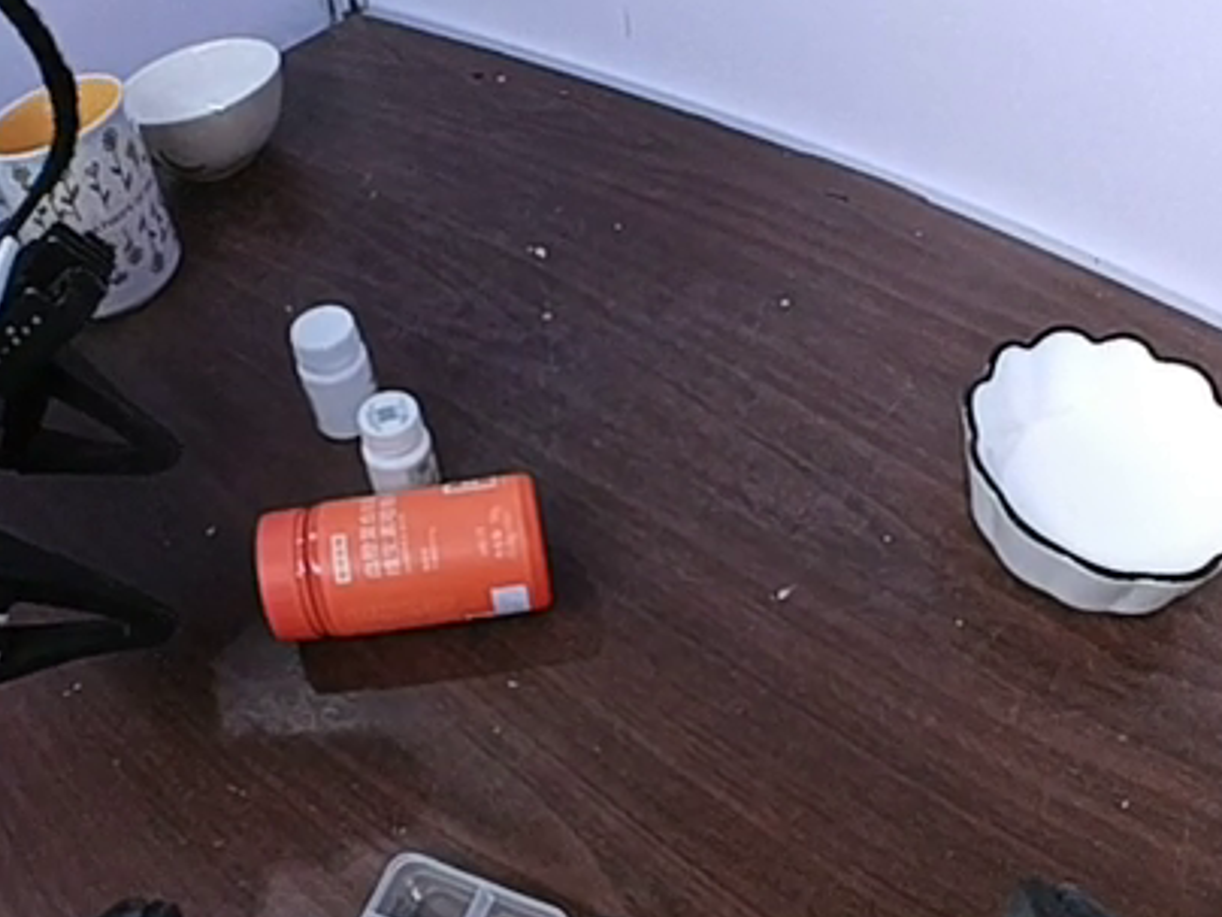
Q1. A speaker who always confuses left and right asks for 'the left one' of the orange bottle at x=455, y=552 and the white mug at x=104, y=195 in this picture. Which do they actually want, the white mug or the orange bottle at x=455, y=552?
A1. The orange bottle.

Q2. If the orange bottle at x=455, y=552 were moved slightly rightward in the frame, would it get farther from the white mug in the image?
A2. Yes.

